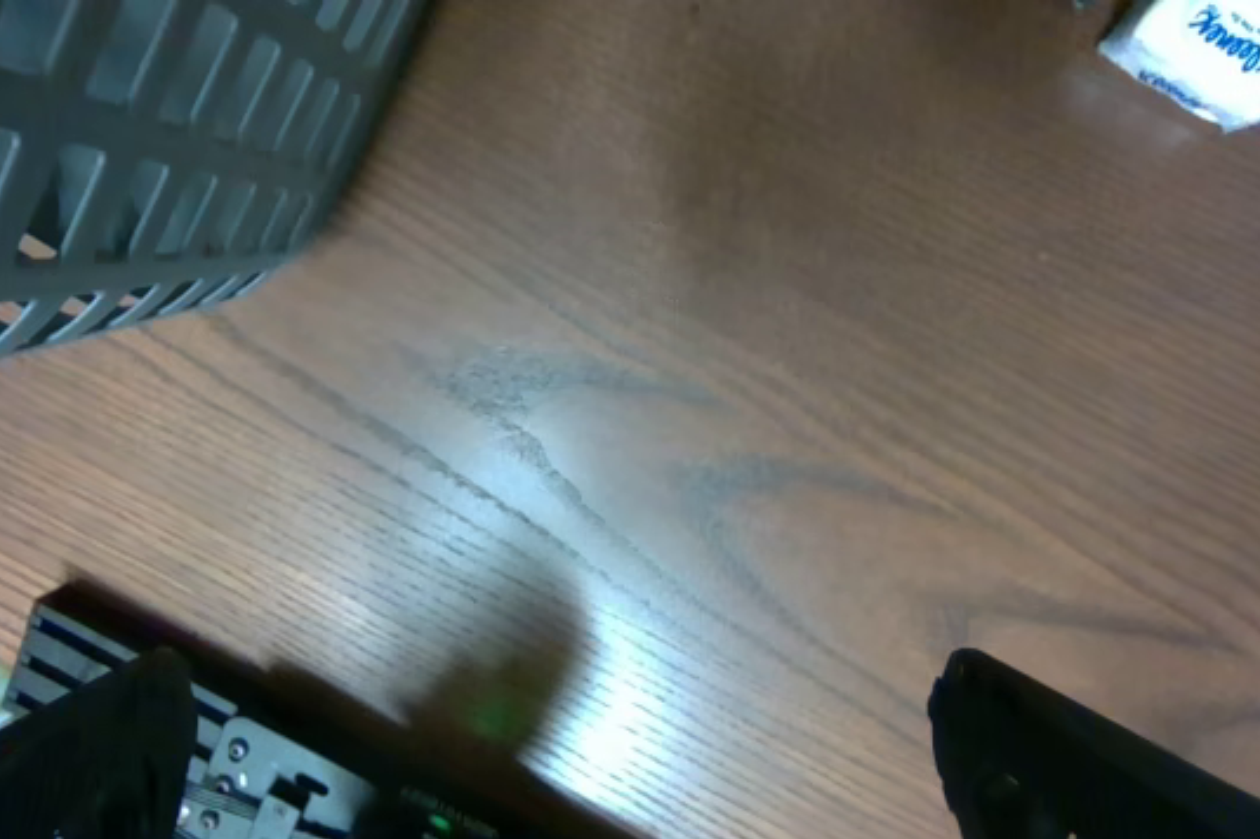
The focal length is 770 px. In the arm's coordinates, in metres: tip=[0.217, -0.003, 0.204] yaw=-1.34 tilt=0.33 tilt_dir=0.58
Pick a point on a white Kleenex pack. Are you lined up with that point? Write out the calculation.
White Kleenex pack: pixel (1204, 48)
Spot straight below the gripper: (614, 431)
Gap right in the picture ≈ 0.180 m
Gap up in the picture ≈ 0.130 m
Picture right, in the arm's axes = (cos(yaw), sin(yaw)) = (cos(-1.34), sin(-1.34)) = (0.229, -0.973)
Picture up, in the arm's axes = (-sin(yaw), cos(yaw)) = (0.973, 0.229)
Move = gap right × picture right + gap up × picture up = 0.180 × (0.229, -0.973) + 0.130 × (0.973, 0.229) = (0.168, -0.145) m
Goal = tip + move = (0.217, -0.003) + (0.168, -0.145) = (0.385, -0.148) m
Distance to move = √(0.168² + (-0.145)²) = 0.222 m
Lined up (within 0.02 m)? 0.222 ≥ 0.02, so no
